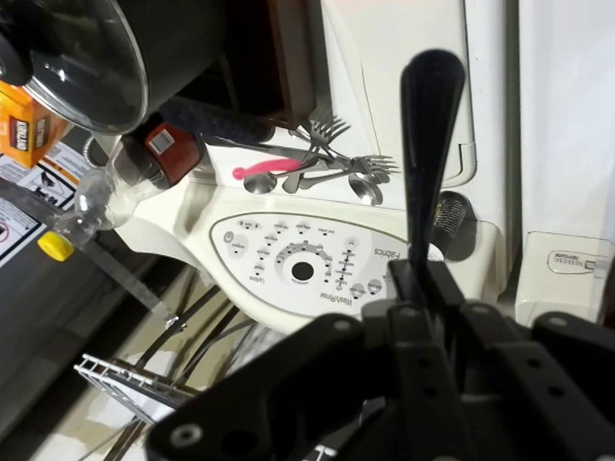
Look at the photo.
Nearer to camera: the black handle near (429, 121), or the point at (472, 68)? the black handle near (429, 121)
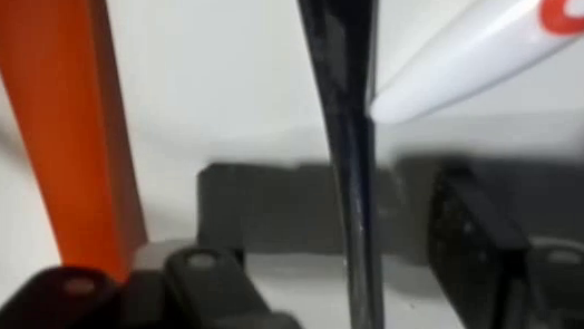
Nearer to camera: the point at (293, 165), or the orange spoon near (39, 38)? the orange spoon near (39, 38)
